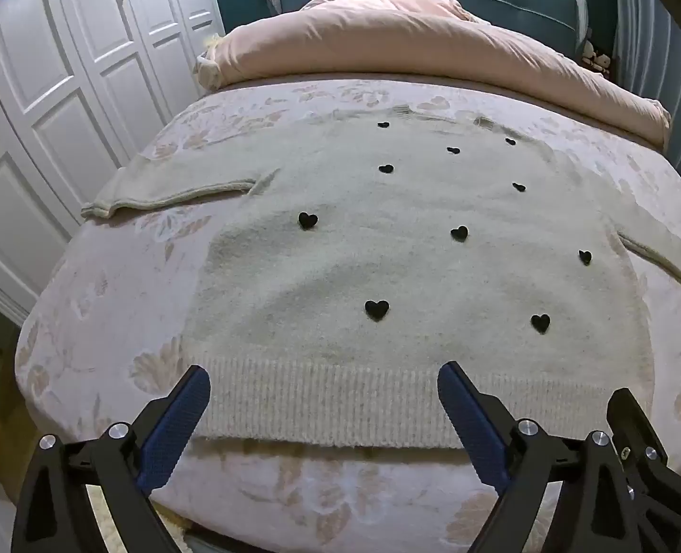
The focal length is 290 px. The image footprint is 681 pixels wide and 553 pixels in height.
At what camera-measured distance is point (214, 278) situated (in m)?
0.27

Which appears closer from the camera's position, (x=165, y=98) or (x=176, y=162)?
(x=176, y=162)

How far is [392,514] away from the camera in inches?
6.02

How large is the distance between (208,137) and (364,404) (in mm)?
528

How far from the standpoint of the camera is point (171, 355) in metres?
0.23

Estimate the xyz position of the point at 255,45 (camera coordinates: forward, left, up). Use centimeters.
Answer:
(59.6, 22.3, 64.4)

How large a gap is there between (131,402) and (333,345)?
19.8 centimetres

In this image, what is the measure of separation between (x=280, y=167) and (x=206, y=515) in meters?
0.40

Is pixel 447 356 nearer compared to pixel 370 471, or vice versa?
pixel 370 471

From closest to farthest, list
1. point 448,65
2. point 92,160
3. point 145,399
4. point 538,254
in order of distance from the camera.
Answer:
1. point 145,399
2. point 538,254
3. point 448,65
4. point 92,160

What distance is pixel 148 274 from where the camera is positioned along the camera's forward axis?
0.29m

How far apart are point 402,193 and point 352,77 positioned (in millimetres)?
516

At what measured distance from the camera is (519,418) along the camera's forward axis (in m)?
0.17

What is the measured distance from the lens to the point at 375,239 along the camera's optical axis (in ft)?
0.94

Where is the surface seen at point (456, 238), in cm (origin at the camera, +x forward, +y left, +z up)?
(28.3, -11.9, 3.9)

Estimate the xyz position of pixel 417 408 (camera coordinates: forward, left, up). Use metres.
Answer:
(0.197, -0.059, -0.097)

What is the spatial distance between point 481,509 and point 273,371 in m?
0.20

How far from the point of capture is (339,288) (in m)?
0.25

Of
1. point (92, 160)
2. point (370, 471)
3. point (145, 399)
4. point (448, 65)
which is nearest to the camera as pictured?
point (370, 471)

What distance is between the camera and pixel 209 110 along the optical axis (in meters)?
0.56

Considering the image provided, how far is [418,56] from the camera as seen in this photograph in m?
0.59

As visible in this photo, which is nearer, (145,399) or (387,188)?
(145,399)

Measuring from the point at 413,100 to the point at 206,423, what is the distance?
25.09 inches
